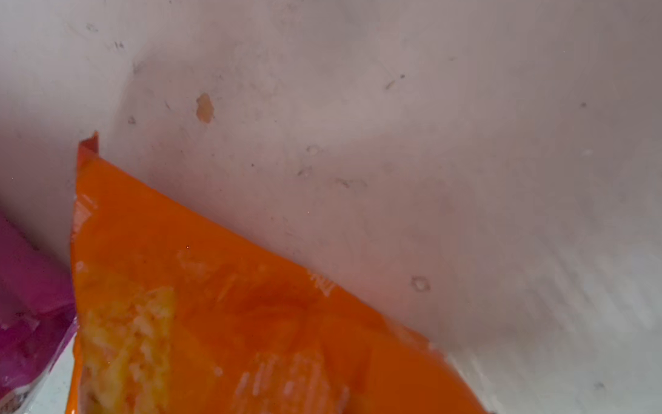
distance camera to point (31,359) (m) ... 0.112
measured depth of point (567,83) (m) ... 0.104
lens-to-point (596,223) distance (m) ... 0.110
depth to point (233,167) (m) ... 0.116
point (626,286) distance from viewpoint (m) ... 0.113
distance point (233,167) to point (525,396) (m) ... 0.096
